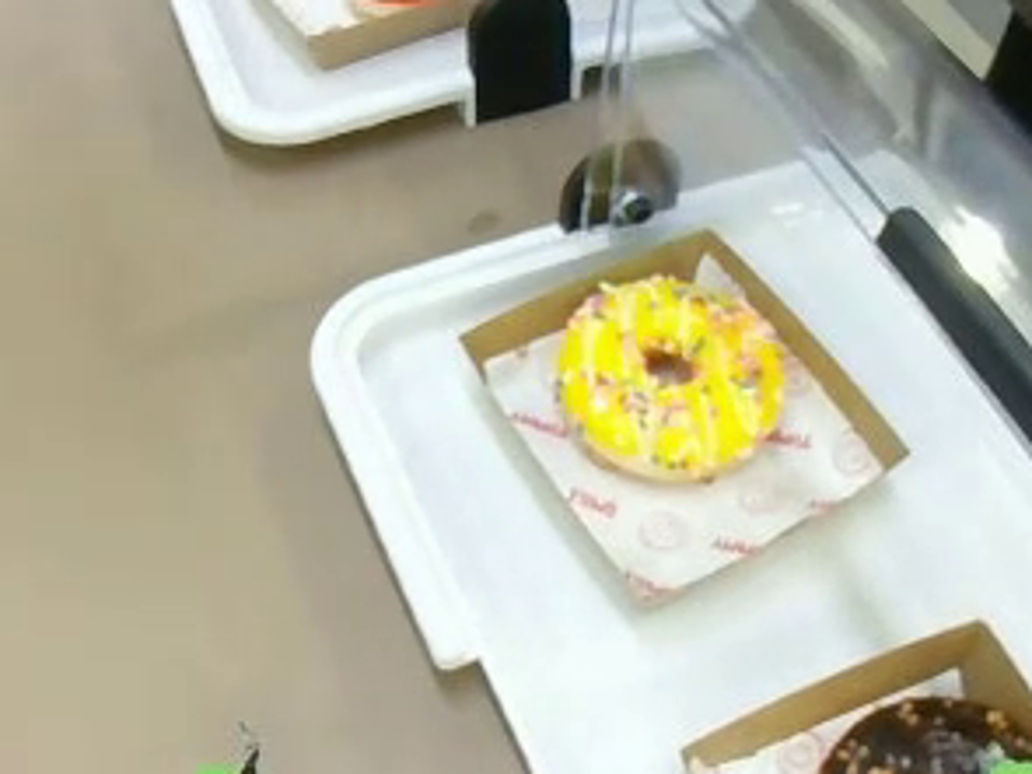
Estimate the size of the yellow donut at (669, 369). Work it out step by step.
True size ≈ 9.0 cm
Edge pixels: (561, 378), (781, 378)
Size in pixels = 781 − 561 = 220 px
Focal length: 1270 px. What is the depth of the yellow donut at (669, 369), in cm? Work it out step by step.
Depth = focal length × true size / size in pixels = 1270 × 9.0 / 220 = 52.0 cm
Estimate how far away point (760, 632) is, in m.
0.47
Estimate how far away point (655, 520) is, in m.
0.50
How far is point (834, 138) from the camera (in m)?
0.36
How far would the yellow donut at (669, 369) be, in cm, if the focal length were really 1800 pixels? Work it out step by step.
Depth = focal length × true size / size in pixels = 1800 × 9.0 / 220 = 73.6 cm
